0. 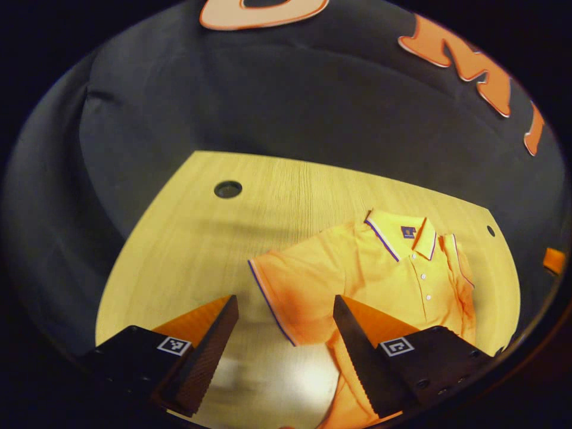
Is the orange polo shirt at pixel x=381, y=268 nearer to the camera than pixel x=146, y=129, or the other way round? The orange polo shirt at pixel x=381, y=268
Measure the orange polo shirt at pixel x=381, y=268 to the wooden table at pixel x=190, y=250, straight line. Approximately 11.8 inches
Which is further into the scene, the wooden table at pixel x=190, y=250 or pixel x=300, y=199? Pixel x=300, y=199
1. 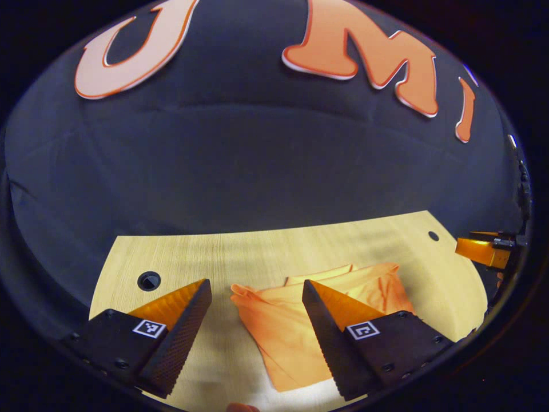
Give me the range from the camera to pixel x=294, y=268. Approximately 11.9 inches
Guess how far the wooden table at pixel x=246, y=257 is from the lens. Approximately 12.4 inches
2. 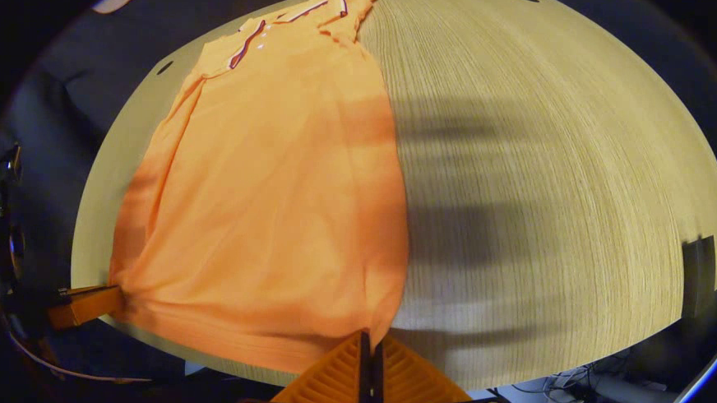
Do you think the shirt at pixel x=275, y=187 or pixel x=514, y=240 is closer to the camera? Pixel x=514, y=240
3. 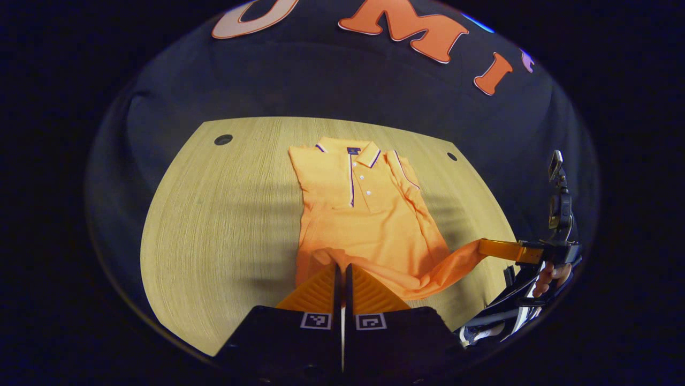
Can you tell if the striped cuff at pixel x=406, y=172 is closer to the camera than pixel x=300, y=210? No
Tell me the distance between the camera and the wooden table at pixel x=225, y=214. Approximately 10.7 inches
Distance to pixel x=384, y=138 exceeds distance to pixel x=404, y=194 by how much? Approximately 6.3 inches
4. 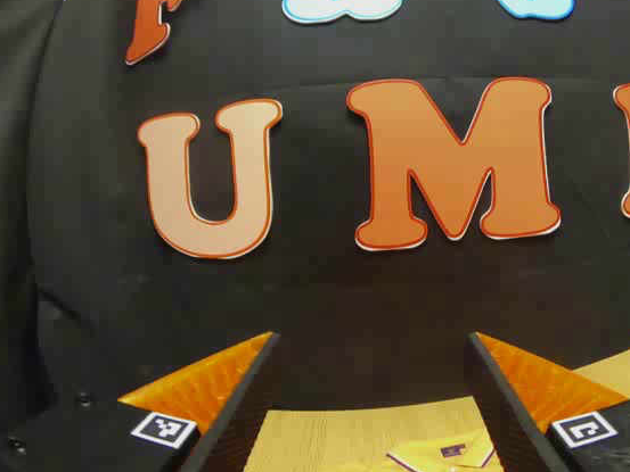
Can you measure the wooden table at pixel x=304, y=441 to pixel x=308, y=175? Approximately 22.0 inches
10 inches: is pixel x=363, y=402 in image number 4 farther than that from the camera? Yes
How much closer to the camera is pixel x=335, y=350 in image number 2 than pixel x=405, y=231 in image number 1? 11.2 inches
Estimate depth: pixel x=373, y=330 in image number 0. Approximately 3.3 inches
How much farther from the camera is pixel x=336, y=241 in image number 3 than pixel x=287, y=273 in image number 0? 1.5 inches
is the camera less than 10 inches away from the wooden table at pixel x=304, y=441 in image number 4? No
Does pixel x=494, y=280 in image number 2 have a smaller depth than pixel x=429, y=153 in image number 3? Yes
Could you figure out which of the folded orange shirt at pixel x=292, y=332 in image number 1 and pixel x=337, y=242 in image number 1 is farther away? Pixel x=337, y=242 in image number 1
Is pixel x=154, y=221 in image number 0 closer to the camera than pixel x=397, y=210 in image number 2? No
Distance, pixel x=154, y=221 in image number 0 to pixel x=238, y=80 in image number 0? Approximately 13.7 inches
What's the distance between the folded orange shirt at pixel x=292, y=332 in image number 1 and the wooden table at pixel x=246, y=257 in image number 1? Approximately 6.8 inches
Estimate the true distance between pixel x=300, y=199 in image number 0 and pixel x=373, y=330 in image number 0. Approximately 12.2 inches
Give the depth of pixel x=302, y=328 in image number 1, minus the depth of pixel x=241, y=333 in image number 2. 2.2 inches
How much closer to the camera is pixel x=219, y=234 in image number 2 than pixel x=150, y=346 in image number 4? 20.7 inches
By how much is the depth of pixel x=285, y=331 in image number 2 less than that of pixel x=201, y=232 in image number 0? 5.8 inches
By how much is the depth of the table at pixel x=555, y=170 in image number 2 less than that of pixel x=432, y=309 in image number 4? 18.7 inches
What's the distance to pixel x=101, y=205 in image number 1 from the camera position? Approximately 8.6 inches
